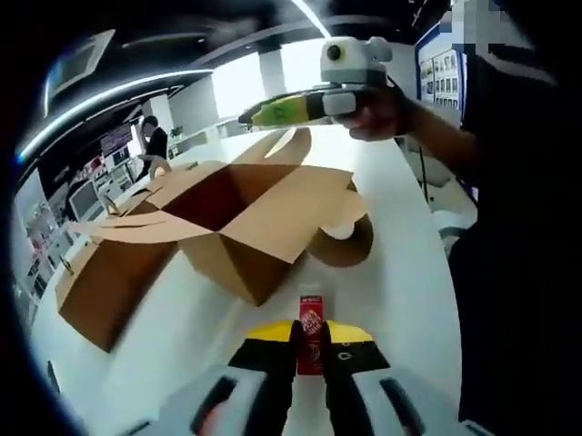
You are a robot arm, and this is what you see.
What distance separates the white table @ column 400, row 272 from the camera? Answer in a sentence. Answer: The estimated depth of the white table @ column 400, row 272 from the camera is 15.6 cm.
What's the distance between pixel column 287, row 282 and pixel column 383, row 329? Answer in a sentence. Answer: A straight line from pixel column 287, row 282 to pixel column 383, row 329 would be 9.0 cm long.
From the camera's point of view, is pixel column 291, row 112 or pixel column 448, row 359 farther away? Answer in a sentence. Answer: Of pixel column 448, row 359 and pixel column 291, row 112, the camera is farther from pixel column 291, row 112.
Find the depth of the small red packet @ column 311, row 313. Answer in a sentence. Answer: The small red packet @ column 311, row 313 sits 11.6 cm from the camera.
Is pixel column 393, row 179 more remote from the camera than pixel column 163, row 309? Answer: yep
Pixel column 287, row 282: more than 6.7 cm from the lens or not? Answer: yep
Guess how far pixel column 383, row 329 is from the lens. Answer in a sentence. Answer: In camera coordinates, pixel column 383, row 329 has a depth of 11.9 cm.
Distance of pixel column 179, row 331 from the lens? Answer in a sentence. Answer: From where the picture was taken, pixel column 179, row 331 is about 12.9 cm away.
